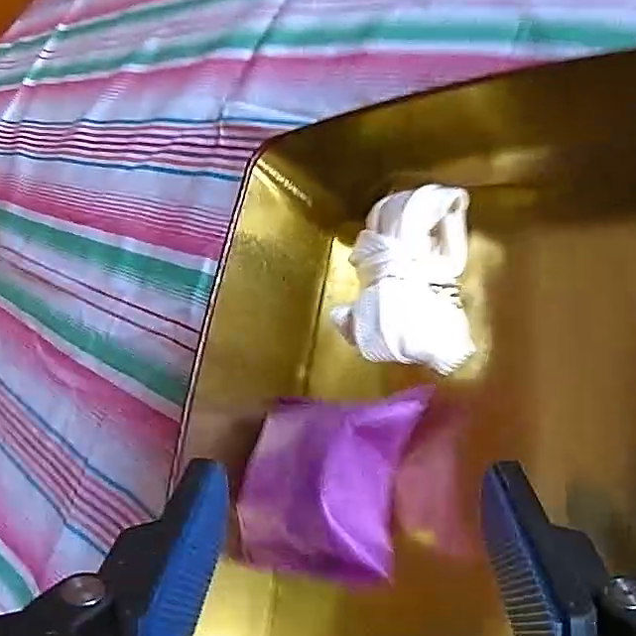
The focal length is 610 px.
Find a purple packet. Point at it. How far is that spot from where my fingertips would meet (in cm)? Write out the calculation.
Where the fingertips would meet: pixel (357, 481), depth ≈ 12.9 cm
Purple packet: pixel (315, 502), depth ≈ 15.3 cm
Ahead = object depth - fingertip depth = 15.3 - 12.9 = 2.4 cm
Right of the fingertips ≈ -1.1 cm
Down from the fingertips ≈ 1.2 cm
Straight-line distance = √(ahead² + right² + down²) = √(2.4² + (-1.1)² + 1.2²) = 2.9 cm
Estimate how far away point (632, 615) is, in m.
0.070
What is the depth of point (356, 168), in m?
0.201
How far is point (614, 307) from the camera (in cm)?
16.9
